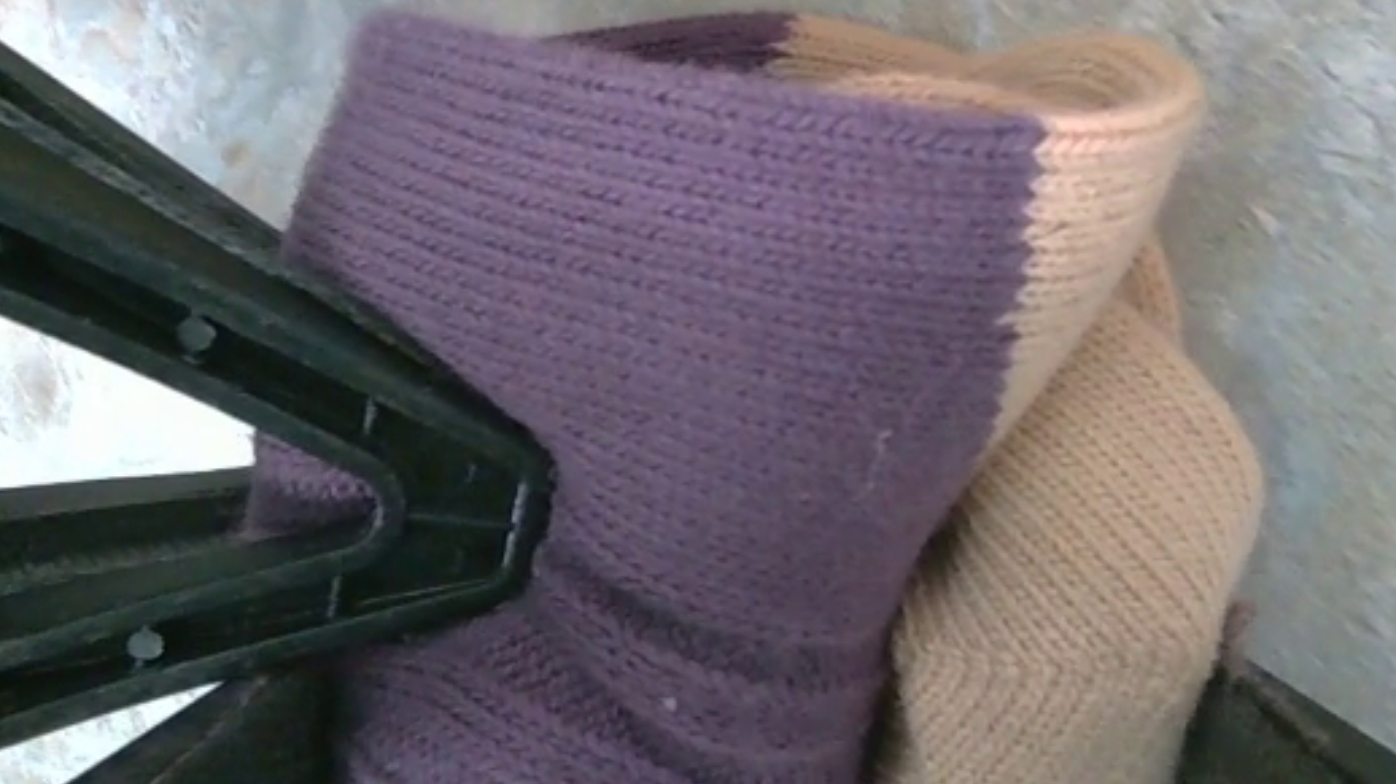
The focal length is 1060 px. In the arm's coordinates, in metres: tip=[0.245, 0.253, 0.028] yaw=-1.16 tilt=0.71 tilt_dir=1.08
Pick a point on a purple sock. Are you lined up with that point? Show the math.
Purple sock: pixel (731, 286)
Going straight down, the gripper lands at: (744, 701)
Error right in the image ≈ 0.011 m
Error up in the image ≈ 0.036 m
Image right, in the arm's axes = (cos(yaw), sin(yaw)) = (cos(-1.16), sin(-1.16)) = (0.399, -0.917)
Image up, in the arm's axes = (-sin(yaw), cos(yaw)) = (0.917, 0.399)
Move = error right × image right + error up × image up = 0.011 × (0.399, -0.917) + 0.036 × (0.917, 0.399) = (0.037, 0.004) m
New position = tip + move = (0.245, 0.253) + (0.037, 0.004) = (0.282, 0.257) m
Length of the move = √(0.037² + 0.004²) = 0.037 m
Lined up (within 0.02 m)? 0.037 ≥ 0.02, so no
